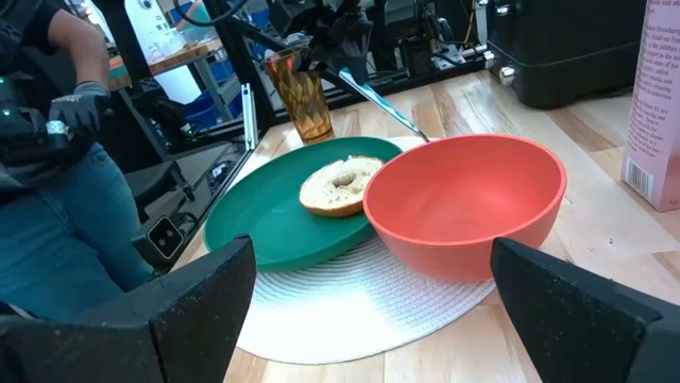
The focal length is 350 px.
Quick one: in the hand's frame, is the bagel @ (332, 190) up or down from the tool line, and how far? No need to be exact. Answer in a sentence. It's 3 inches down.
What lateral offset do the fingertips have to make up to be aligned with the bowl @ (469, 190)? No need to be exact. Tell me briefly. About 4 inches to the right, I think.
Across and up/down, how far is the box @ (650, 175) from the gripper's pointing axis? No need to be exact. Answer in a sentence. Go 9 inches to the right and 1 inch down.
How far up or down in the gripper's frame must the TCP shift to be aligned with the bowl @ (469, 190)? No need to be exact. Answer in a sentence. Go 2 inches down.
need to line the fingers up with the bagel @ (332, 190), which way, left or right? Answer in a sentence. It's left for the bagel @ (332, 190).
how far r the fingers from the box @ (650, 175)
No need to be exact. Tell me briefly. 11 inches, roughly.
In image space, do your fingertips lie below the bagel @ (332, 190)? Yes.
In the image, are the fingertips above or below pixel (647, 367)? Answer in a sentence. In the image, the fingertips are above pixel (647, 367).
